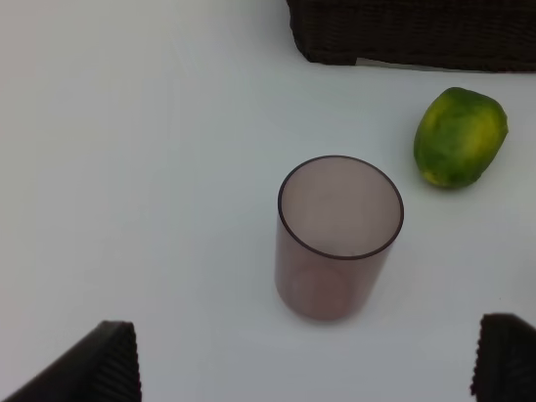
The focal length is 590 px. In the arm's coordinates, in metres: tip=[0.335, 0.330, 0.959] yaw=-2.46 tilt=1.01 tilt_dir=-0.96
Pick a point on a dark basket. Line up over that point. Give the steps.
Dark basket: at (433, 22)
Where the gripper would land: below the picture
Offset right in the picture ≈ 0.137 m
Offset up in the picture ≈ 0.345 m
Picture right, in the arm's axes = (cos(yaw), sin(yaw)) = (cos(-2.46), sin(-2.46)) = (-0.777, -0.630)
Picture up, in the arm's axes = (-sin(yaw), cos(yaw)) = (0.630, -0.777)
Move = offset right * picture right + offset up * picture up = 0.137 * (-0.777, -0.630) + 0.345 * (0.630, -0.777) = (0.111, -0.354) m
Goal = tip + move = (0.335, 0.330) + (0.111, -0.354) = (0.446, -0.024) m
Distance to move = sqrt(0.111^2 + (-0.354)^2) = 0.371 m
Lined up before moving (within 0.02 m)? 0.371 >= 0.02, so no
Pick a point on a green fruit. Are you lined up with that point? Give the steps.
Green fruit: at (460, 137)
Where the gripper would land: below the picture
Offset right in the picture ≈ 0.143 m
Offset up in the picture ≈ 0.228 m
Picture right, in the arm's axes = (cos(yaw), sin(yaw)) = (cos(-2.46), sin(-2.46)) = (-0.777, -0.630)
Picture up, in the arm's axes = (-sin(yaw), cos(yaw)) = (0.630, -0.777)
Move = offset right * picture right + offset up * picture up = 0.143 * (-0.777, -0.630) + 0.228 * (0.630, -0.777) = (0.033, -0.267) m
Goal = tip + move = (0.335, 0.330) + (0.033, -0.267) = (0.368, 0.063) m
Distance to move = sqrt(0.033^2 + (-0.267)^2) = 0.269 m
Lined up (within 0.02 m)? 0.269 >= 0.02, so no
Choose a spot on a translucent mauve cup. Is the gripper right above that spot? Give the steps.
Translucent mauve cup: at (337, 237)
Where the gripper would land: below the picture
Offset right in the picture ≈ 0.052 m
Offset up in the picture ≈ 0.148 m
Picture right, in the arm's axes = (cos(yaw), sin(yaw)) = (cos(-2.46), sin(-2.46)) = (-0.777, -0.630)
Picture up, in the arm's axes = (-sin(yaw), cos(yaw)) = (0.630, -0.777)
Move = offset right * picture right + offset up * picture up = 0.052 * (-0.777, -0.630) + 0.148 * (0.630, -0.777) = (0.053, -0.148) m
Goal = tip + move = (0.335, 0.330) + (0.053, -0.148) = (0.388, 0.182) m
Distance to move = sqrt(0.053^2 + (-0.148)^2) = 0.157 m
Lined up (within 0.02 m)? 0.157 >= 0.02, so no
